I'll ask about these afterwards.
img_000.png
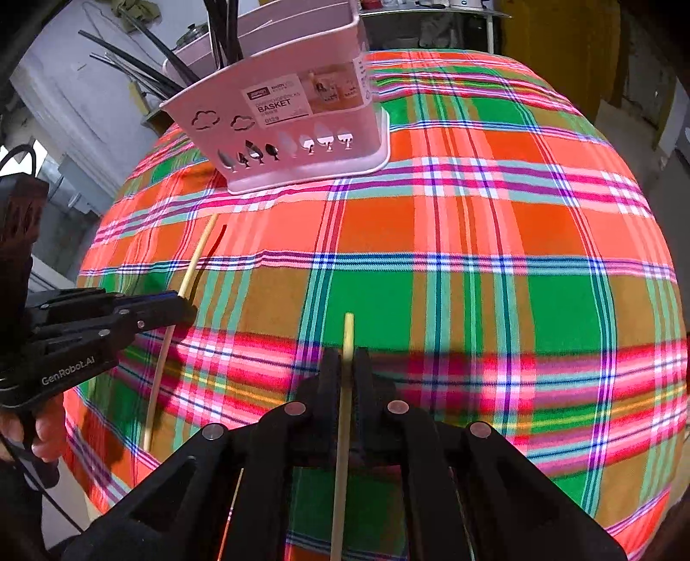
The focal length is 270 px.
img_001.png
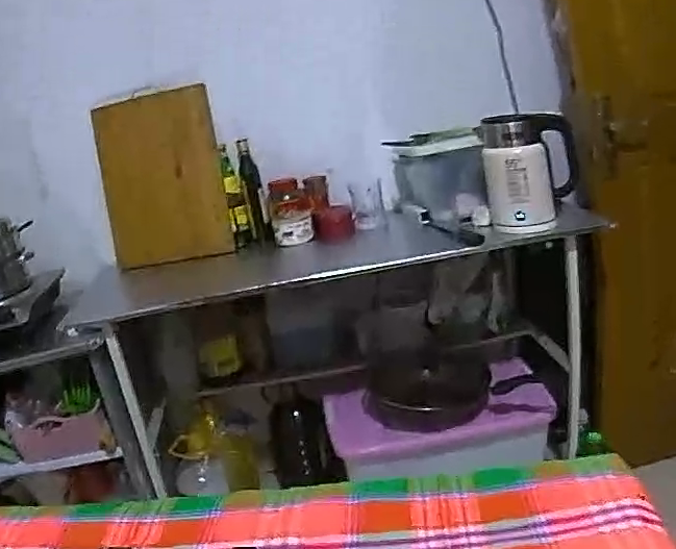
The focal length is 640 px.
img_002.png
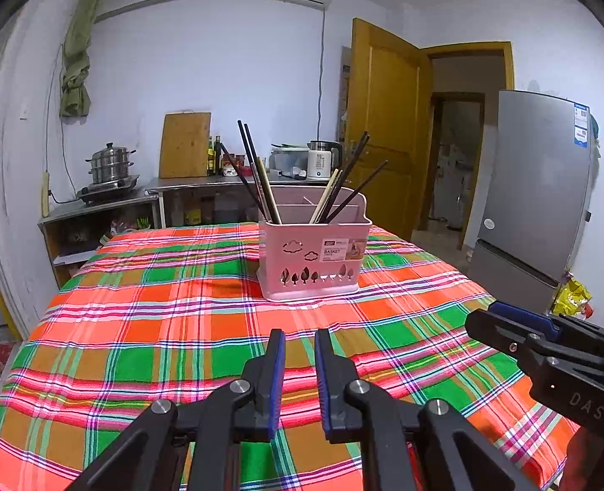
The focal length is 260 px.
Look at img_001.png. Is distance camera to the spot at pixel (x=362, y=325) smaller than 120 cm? no
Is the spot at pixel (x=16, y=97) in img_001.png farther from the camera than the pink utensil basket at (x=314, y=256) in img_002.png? yes
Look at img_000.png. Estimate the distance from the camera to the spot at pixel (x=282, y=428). 7.0 cm
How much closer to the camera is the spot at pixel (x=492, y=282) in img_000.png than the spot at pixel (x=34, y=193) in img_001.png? 148.3 cm
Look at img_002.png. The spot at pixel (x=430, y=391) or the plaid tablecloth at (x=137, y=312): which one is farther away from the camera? the plaid tablecloth at (x=137, y=312)
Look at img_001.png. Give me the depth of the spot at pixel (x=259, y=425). 175.6 cm
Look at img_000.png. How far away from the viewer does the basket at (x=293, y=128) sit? 15.3 cm
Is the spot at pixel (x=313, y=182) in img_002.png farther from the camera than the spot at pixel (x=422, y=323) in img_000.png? yes
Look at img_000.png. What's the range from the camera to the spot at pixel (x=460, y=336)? 11.8 cm
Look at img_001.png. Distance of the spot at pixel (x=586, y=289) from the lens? 153.6 cm
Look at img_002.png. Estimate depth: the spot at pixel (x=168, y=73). 126.6 cm
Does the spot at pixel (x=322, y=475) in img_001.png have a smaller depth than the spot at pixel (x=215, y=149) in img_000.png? no
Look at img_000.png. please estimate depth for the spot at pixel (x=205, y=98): 12.1 cm
